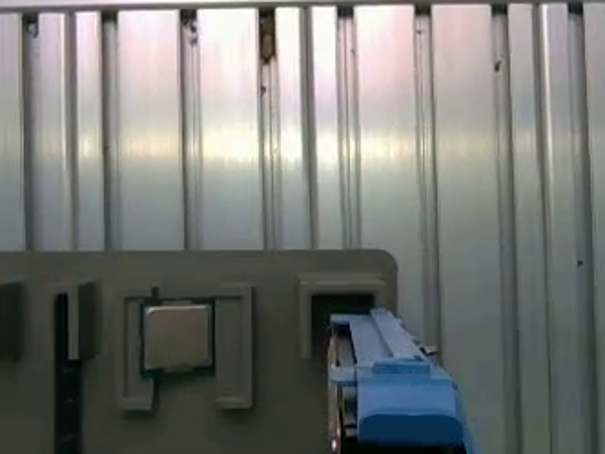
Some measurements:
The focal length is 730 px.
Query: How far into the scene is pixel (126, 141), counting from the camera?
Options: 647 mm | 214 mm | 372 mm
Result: 372 mm
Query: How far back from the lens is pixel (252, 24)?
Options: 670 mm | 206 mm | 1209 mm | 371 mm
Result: 371 mm
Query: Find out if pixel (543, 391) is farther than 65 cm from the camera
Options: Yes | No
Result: No
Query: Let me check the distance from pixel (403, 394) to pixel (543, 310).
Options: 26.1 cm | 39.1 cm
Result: 26.1 cm
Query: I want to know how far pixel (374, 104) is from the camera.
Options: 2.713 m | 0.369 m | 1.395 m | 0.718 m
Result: 0.369 m
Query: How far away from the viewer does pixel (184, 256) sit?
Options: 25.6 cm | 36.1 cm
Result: 36.1 cm
